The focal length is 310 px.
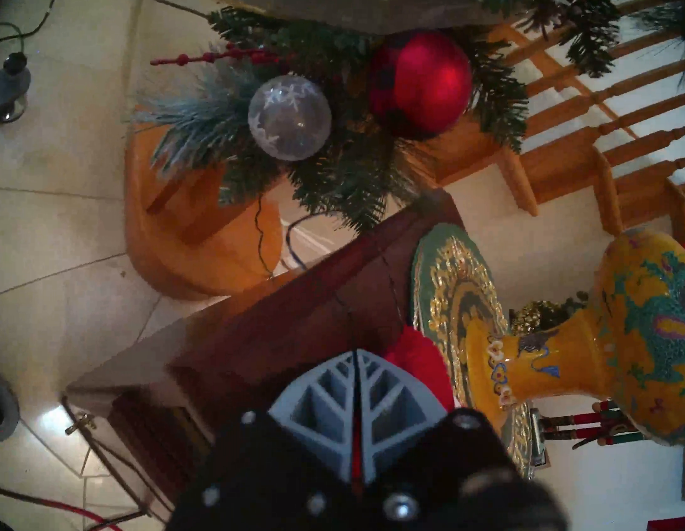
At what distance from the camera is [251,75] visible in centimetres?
26.5

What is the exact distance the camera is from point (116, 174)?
0.706 m

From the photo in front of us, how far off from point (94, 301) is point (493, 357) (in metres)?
0.748

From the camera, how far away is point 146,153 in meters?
0.603

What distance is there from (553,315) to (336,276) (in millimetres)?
867

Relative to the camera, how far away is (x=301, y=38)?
0.185 m

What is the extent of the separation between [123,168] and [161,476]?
777 millimetres

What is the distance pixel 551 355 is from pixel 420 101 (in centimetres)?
19.5

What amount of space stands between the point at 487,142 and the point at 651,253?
63.8cm

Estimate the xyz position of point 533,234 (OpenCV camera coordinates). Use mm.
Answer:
(519, -88, 785)

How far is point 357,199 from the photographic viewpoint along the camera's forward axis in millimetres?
293

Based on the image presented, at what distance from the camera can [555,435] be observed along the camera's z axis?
0.309 metres

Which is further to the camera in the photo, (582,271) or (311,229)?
(311,229)

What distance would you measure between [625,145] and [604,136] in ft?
0.194

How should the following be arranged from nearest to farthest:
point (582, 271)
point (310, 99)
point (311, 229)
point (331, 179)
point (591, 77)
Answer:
point (591, 77) → point (310, 99) → point (331, 179) → point (582, 271) → point (311, 229)

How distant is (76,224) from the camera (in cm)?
60.7

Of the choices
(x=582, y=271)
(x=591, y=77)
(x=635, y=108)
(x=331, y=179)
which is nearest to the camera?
(x=591, y=77)

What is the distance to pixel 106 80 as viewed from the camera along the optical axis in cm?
73.0

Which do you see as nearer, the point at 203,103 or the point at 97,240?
the point at 203,103

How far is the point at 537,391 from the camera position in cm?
19.7

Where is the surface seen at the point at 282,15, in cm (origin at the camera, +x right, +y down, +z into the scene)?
(-3.9, -15.8, 17.6)

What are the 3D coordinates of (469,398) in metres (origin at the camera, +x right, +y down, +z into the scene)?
(0.083, 0.088, 0.191)

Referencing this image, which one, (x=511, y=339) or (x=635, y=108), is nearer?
(x=511, y=339)
